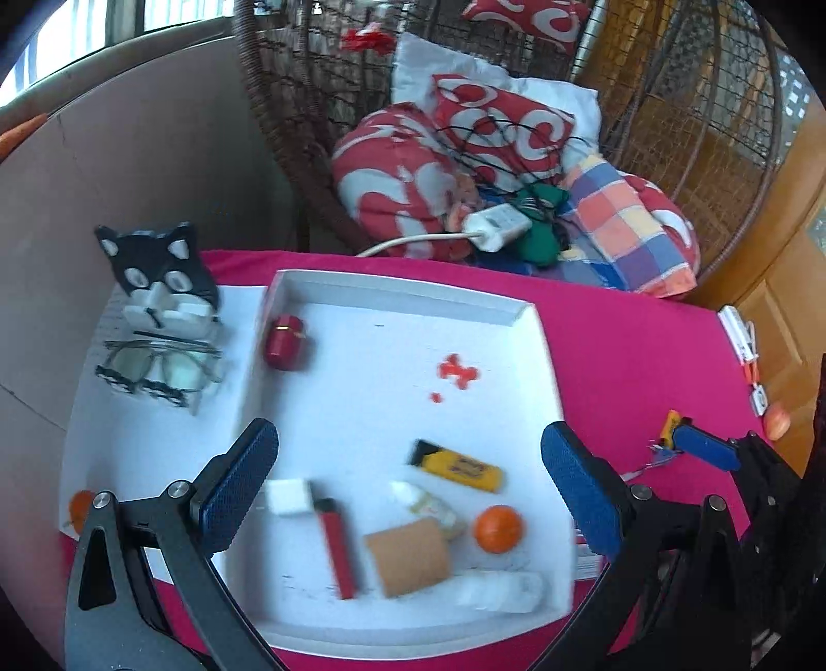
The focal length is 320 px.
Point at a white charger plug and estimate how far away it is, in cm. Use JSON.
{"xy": [287, 497], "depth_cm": 18.8}
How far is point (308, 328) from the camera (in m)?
0.29
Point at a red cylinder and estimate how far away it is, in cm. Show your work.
Position in the image: (284, 342)
Edge pixels: (276, 369), (293, 315)
Span in pixels = sqrt((293 - 276)^2 + (369 - 315)^2) = 57 px
Actual span: about 4.8 cm
Depth = focal length * actual span / span in pixels = 320 * 4.8 / 57 = 26.9 cm
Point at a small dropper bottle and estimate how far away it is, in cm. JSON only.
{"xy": [426, 506], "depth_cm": 21.3}
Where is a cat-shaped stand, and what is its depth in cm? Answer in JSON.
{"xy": [160, 279], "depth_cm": 20.8}
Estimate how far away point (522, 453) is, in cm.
26.7
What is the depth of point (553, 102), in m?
0.61
